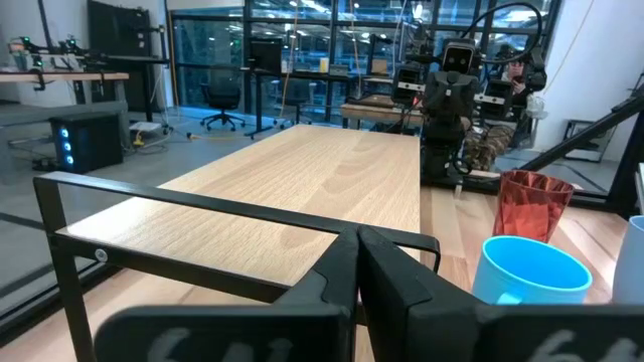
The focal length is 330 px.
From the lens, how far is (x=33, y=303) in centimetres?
30.6

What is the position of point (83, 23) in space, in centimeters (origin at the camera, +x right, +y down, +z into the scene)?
(-304.1, -202.2, 404.7)

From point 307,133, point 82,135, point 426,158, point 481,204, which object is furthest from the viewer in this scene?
point 82,135

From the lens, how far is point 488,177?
0.766 metres

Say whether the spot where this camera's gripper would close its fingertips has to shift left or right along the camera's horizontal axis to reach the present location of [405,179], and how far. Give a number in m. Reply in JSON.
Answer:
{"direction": "right", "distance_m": 0.063}

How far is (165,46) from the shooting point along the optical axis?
5017 millimetres

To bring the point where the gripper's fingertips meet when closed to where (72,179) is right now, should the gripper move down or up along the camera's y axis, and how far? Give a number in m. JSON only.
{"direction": "up", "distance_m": 0.022}

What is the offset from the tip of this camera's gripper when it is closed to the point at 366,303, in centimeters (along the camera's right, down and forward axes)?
(0.1, 1.4, -2.0)

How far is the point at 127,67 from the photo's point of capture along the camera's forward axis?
4.687 m

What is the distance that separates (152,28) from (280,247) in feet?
18.423

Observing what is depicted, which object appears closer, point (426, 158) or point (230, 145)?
point (426, 158)

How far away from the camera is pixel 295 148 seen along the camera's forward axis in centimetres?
38.3

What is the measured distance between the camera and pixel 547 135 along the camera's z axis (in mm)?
5232

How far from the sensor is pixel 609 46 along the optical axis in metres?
4.675

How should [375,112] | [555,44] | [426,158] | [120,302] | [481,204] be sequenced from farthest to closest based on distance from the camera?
[555,44], [375,112], [426,158], [481,204], [120,302]

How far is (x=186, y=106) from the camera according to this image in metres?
5.476

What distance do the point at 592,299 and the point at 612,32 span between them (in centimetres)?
610.8

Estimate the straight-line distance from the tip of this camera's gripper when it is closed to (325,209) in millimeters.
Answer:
119

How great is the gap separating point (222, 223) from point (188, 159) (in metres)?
4.015

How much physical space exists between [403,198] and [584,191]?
2.317 ft

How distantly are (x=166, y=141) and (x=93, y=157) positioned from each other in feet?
4.220

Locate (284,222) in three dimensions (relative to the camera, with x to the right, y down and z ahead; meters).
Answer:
(-0.017, 0.016, 0.138)

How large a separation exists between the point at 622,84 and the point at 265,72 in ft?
17.576

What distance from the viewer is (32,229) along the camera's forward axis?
86.41 inches

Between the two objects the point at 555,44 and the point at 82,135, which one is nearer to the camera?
the point at 82,135

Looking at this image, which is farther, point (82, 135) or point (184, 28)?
point (184, 28)

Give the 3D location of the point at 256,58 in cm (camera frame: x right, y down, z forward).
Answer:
(-105.3, -191.7, 495.1)
